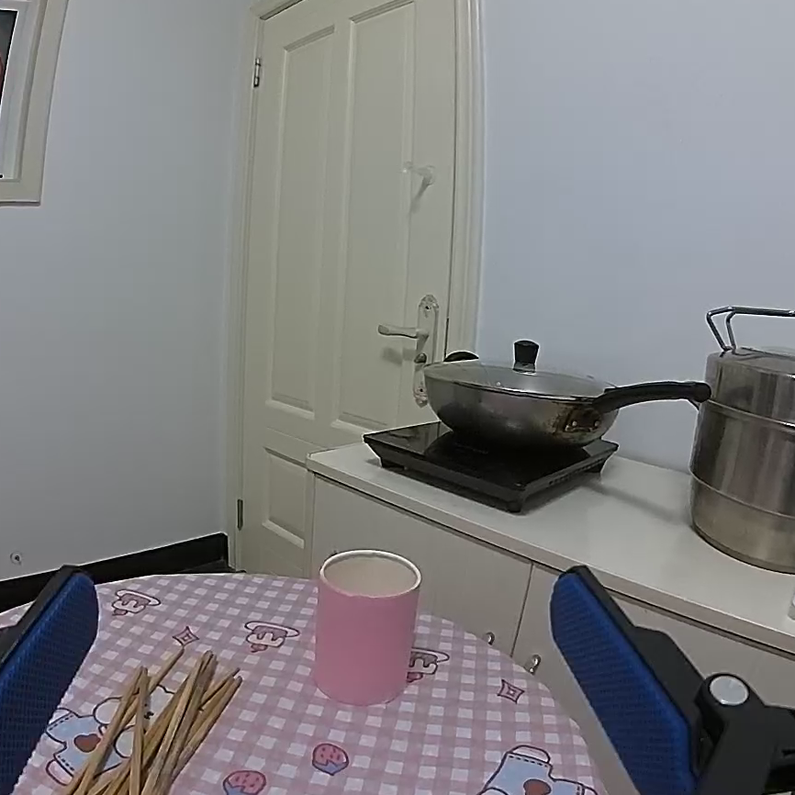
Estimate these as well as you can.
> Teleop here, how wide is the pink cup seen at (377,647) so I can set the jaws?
I'd estimate 7.8 cm.
